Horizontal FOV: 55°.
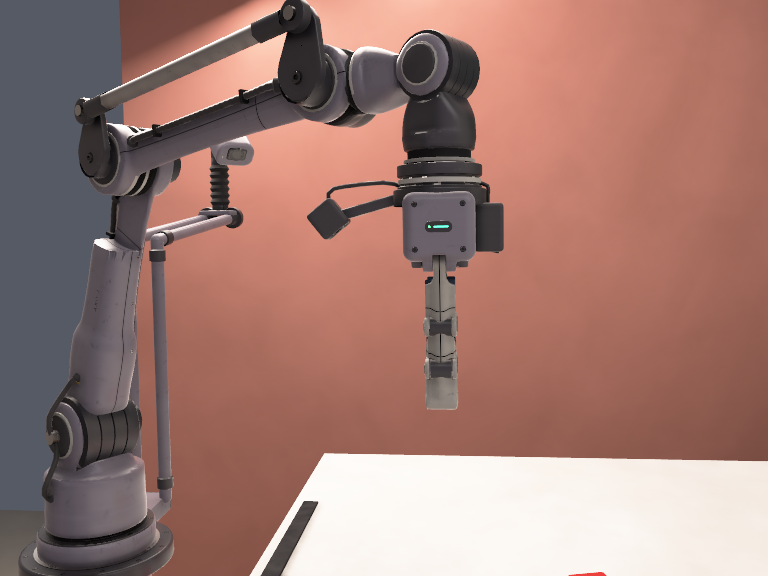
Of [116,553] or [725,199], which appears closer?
[116,553]

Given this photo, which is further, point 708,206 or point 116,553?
point 708,206

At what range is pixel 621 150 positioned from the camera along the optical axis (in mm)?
2212

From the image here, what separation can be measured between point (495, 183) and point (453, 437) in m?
0.810

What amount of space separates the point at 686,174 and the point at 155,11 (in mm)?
1725

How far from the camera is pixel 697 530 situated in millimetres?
1272

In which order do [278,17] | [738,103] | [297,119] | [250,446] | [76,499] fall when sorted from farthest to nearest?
[250,446] > [738,103] > [76,499] > [297,119] > [278,17]

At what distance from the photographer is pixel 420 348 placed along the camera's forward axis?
2316mm

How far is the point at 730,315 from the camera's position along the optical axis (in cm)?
221.4

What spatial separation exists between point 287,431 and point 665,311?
4.089ft

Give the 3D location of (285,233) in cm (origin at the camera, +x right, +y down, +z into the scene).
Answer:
(-31.4, -17.4, 233.3)

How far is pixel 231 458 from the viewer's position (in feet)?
7.891

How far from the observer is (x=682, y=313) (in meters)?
2.228

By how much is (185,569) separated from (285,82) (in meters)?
2.253

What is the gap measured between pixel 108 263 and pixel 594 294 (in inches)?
68.86

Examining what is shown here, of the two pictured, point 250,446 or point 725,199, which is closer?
point 725,199

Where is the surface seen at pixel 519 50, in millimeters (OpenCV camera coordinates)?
(411, -721, 2220)

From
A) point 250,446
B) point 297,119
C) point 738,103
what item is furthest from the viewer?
point 250,446

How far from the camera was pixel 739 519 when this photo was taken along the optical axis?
4.324 feet

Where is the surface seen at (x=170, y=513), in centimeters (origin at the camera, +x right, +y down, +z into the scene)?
(-71.2, 75.2, 244.0)

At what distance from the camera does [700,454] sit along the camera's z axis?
2.253 m

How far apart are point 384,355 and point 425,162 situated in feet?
6.016

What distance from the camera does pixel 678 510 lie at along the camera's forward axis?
1.364 meters
